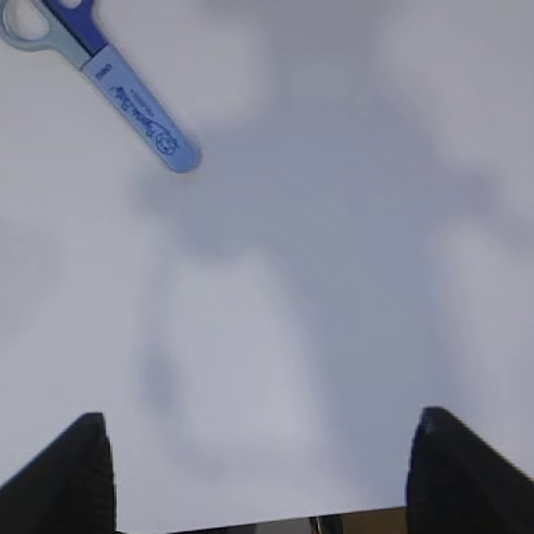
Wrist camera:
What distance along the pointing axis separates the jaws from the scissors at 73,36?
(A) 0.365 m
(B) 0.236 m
B
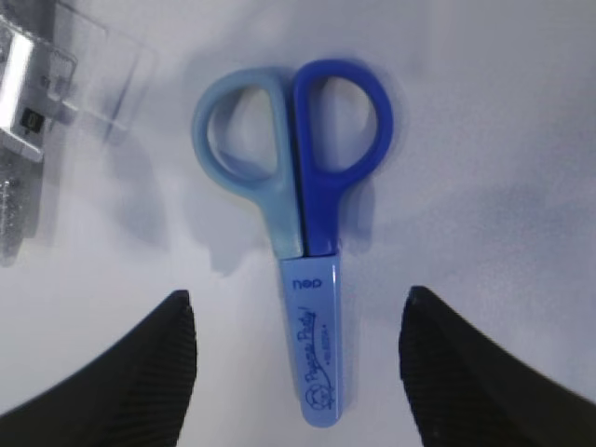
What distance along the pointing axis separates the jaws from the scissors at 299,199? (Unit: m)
0.020 m
